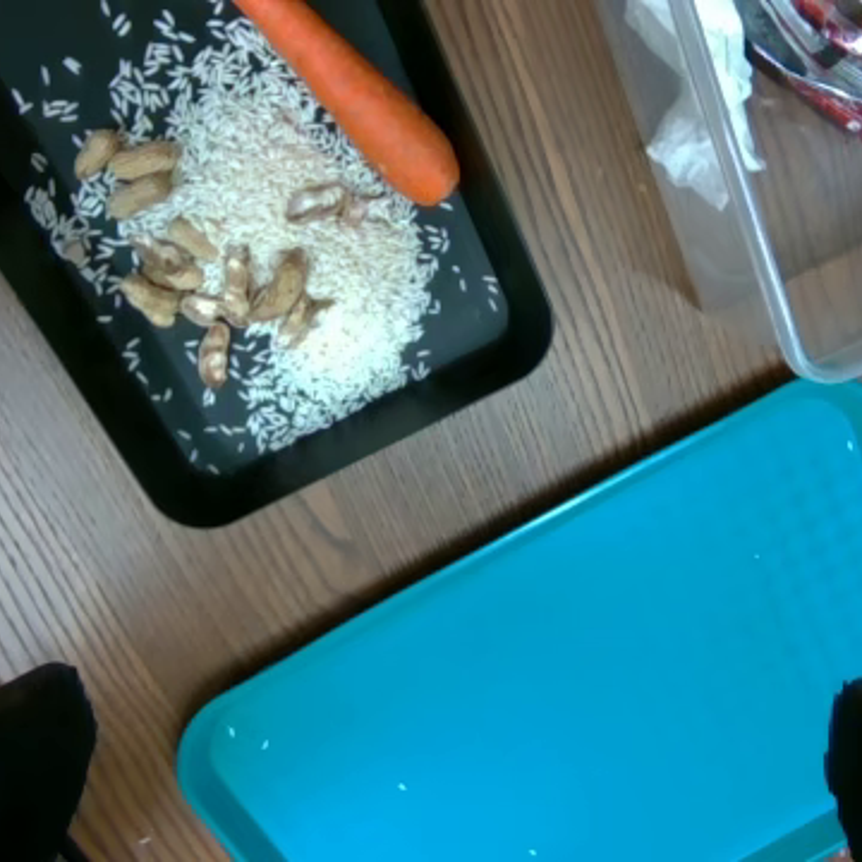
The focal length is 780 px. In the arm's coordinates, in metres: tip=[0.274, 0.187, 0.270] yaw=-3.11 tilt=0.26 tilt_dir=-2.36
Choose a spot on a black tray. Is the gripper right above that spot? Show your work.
Black tray: pixel (207, 480)
Where the gripper would land: (346, 345)
Gap right in the picture ~ -0.066 m
Gap up in the picture ~ -0.062 m
Picture right, in the arm's axes = (cos(yaw), sin(yaw)) = (cos(-3.11), sin(-3.11)) = (-1.000, -0.032)
Picture up, in the arm's axes = (-sin(yaw), cos(yaw)) = (0.032, -1.000)
Move = gap right * picture right + gap up * picture up = -0.066 * (-1.000, -0.032) + (-0.062) * (0.032, -1.000) = (0.064, 0.064) m
Goal = tip + move = (0.274, 0.187) + (0.064, 0.064) = (0.338, 0.251) m
Distance to move = sqrt(0.064**2 + 0.064**2) = 0.091 m
Lined up (within 0.02 m)? 0.091 >= 0.02, so no
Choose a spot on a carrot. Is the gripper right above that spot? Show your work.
Carrot: pixel (393, 132)
Where the gripper would land: (346, 345)
Gap right in the picture ~ 0.021 m
Gap up in the picture ~ 0.088 m
Picture right, in the arm's axes = (cos(yaw), sin(yaw)) = (cos(-3.11), sin(-3.11)) = (-1.000, -0.032)
Picture up, in the arm's axes = (-sin(yaw), cos(yaw)) = (0.032, -1.000)
Move = gap right * picture right + gap up * picture up = 0.021 * (-1.000, -0.032) + 0.088 * (0.032, -1.000) = (-0.018, -0.089) m
Goal = tip + move = (0.274, 0.187) + (-0.018, -0.089) = (0.256, 0.098) m
Distance to move = sqrt((-0.018)**2 + (-0.089)**2) = 0.091 m
Lined up (within 0.02 m)? 0.091 >= 0.02, so no
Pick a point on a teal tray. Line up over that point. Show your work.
Teal tray: pixel (568, 707)
Where the gripper would land: (346, 345)
Gap right in the picture ~ 0.116 m
Gap up in the picture ~ -0.207 m
Picture right, in the arm's axes = (cos(yaw), sin(yaw)) = (cos(-3.11), sin(-3.11)) = (-1.000, -0.032)
Picture up, in the arm's axes = (-sin(yaw), cos(yaw)) = (0.032, -1.000)
Move = gap right * picture right + gap up * picture up = 0.116 * (-1.000, -0.032) + (-0.207) * (0.032, -1.000) = (-0.123, 0.203) m
Goal = tip + move = (0.274, 0.187) + (-0.123, 0.203) = (0.151, 0.390) m
Distance to move = sqrt((-0.123)**2 + 0.203**2) = 0.237 m
Lined up already (within 0.02 m)? 0.237 >= 0.02, so no
